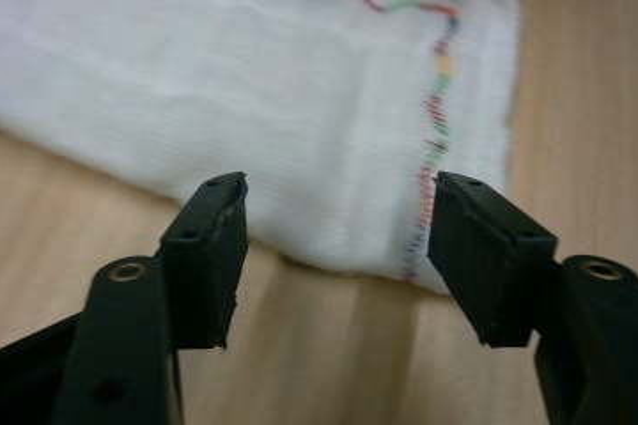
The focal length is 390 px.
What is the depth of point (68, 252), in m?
0.123
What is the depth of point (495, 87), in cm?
15.5
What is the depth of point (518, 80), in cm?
15.7
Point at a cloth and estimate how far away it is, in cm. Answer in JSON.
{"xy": [231, 98], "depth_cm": 14.7}
